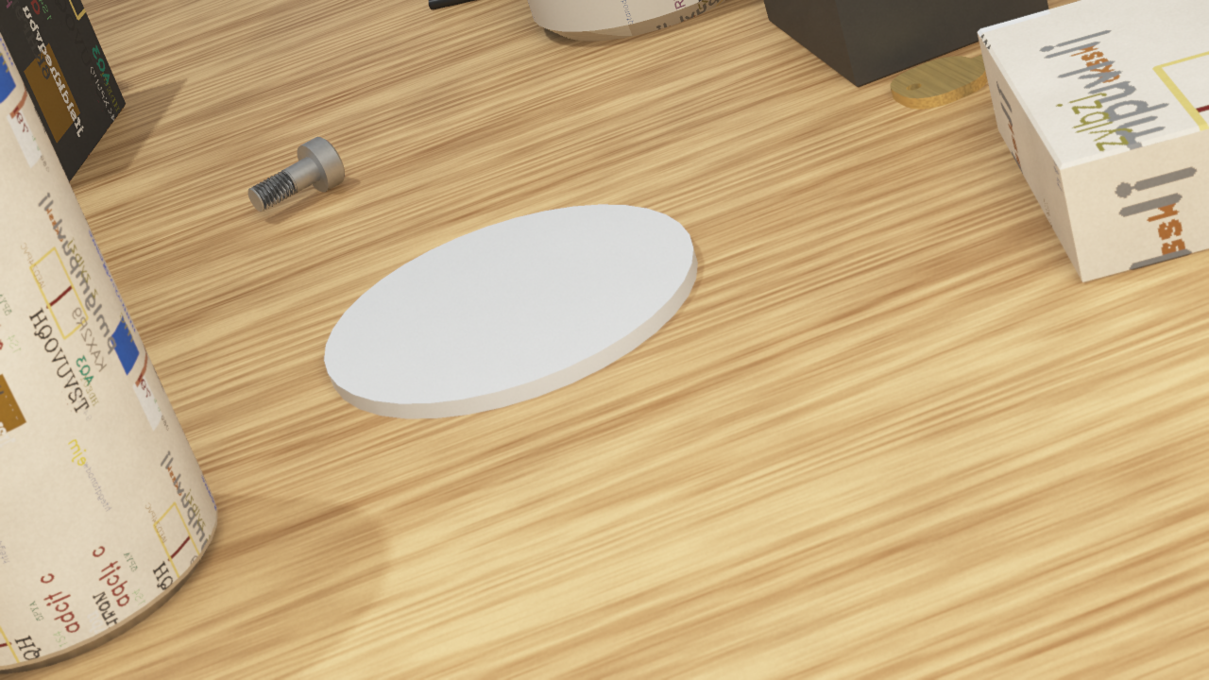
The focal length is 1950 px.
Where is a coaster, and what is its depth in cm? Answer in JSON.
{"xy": [511, 312], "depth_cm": 45.4}
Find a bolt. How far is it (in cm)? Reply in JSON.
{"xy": [301, 175], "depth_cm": 56.3}
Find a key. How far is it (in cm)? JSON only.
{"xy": [939, 82], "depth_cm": 50.1}
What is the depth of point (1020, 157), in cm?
44.2
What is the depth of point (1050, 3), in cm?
53.5
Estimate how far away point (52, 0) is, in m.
0.667
